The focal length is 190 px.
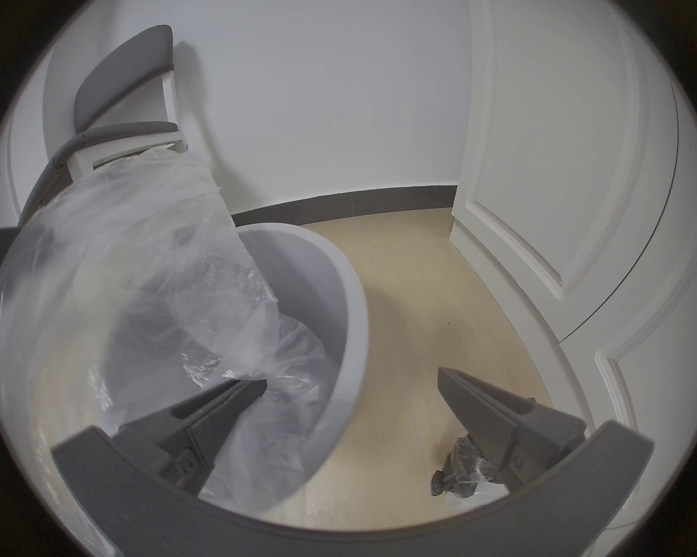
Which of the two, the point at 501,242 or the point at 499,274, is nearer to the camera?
the point at 501,242

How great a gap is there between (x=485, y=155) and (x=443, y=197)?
36.4 cm

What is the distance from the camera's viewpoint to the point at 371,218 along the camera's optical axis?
2.086 feet

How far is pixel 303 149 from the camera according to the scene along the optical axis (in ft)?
1.55

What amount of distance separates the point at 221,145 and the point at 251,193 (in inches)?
7.07

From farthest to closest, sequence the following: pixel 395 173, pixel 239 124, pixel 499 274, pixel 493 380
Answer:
pixel 395 173, pixel 239 124, pixel 499 274, pixel 493 380

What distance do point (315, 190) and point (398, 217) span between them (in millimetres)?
296

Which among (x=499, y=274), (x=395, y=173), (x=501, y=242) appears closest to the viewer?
(x=501, y=242)

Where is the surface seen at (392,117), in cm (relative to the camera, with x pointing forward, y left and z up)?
(43.1, -12.7, 46.7)

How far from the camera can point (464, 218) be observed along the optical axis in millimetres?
407

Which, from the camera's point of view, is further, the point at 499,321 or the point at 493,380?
the point at 499,321

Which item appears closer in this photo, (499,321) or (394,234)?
(499,321)

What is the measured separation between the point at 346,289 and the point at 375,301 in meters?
0.30

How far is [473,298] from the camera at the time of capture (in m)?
0.37

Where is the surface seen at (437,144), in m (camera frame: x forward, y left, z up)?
(0.493, -0.287, 0.436)

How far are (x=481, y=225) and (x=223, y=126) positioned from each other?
2.359 feet

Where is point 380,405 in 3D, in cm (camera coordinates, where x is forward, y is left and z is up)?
(25.5, -4.9, -19.6)

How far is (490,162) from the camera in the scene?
276 millimetres

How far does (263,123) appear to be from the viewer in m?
0.40

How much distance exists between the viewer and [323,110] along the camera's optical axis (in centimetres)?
40.2

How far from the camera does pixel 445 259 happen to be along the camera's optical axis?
0.47 metres

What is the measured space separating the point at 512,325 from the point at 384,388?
11.85 inches

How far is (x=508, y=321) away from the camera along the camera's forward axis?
32.2 cm
